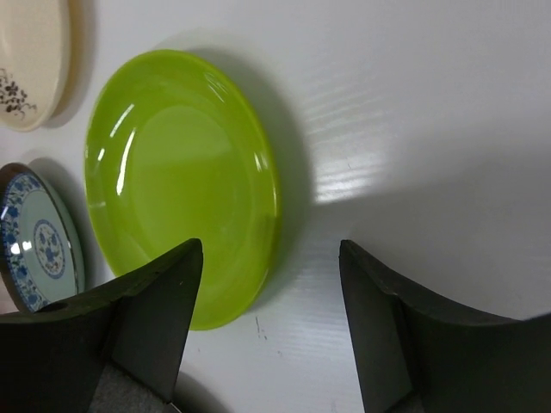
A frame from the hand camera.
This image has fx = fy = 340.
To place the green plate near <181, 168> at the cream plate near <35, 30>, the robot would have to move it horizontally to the left in the image.
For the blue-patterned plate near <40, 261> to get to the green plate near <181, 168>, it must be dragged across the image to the right.
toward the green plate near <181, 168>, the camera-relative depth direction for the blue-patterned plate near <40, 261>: closer
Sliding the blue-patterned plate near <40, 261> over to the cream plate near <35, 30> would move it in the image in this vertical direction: up.
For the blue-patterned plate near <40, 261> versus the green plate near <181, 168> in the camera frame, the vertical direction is down.
